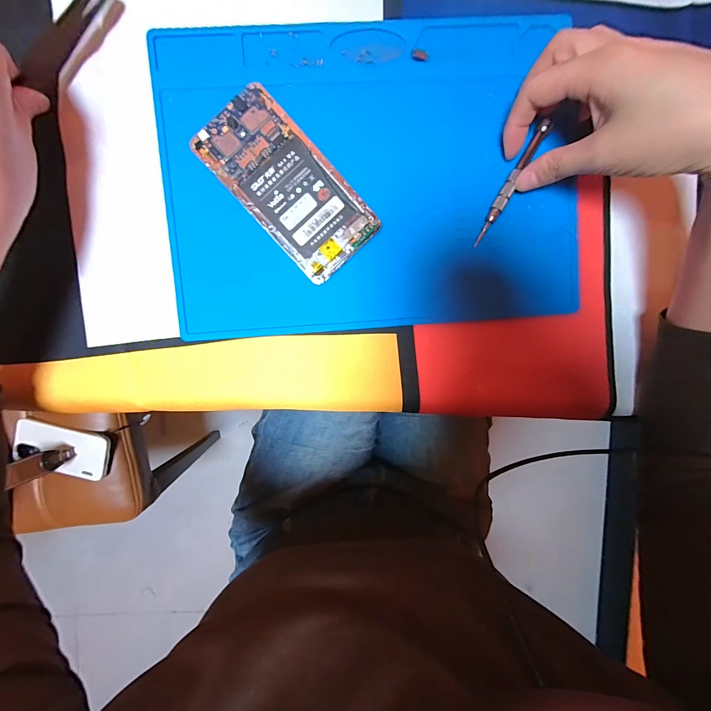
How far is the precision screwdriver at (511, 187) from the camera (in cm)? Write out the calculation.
Edge pixels: (549, 117), (475, 247)
Physical size parallel to the image plane ~ 11.7 cm
Apparent size = sqrt((549 - 475)**2 + (247 - 117)**2) = 150 px
Focal length ~ 320 px
Distance from the camera = focal length * physical size / apparent size = 320 * 11.7 / 150 = 25.0 cm
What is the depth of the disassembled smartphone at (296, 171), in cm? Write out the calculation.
Edge pixels: (220, 111), (352, 255)
Physical size parallel to the image plane ~ 15.0 cm
Apparent size = sqrt((352 - 220)**2 + (255 - 111)**2) = 195 px
Distance from the camera = focal length * physical size / apparent size = 320 * 15.0 / 195 = 24.6 cm
